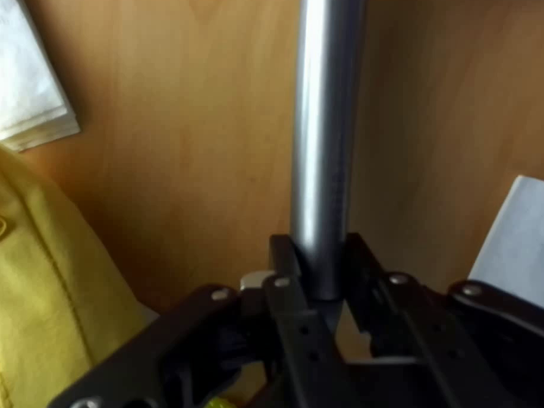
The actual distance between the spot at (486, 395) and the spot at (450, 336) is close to 2.0 centimetres.
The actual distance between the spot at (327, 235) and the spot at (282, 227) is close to 3.8 centimetres.
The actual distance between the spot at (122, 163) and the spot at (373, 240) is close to 11.1 centimetres.
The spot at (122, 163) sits 18.3 centimetres from the camera.
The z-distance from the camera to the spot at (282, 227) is 18.6 centimetres.
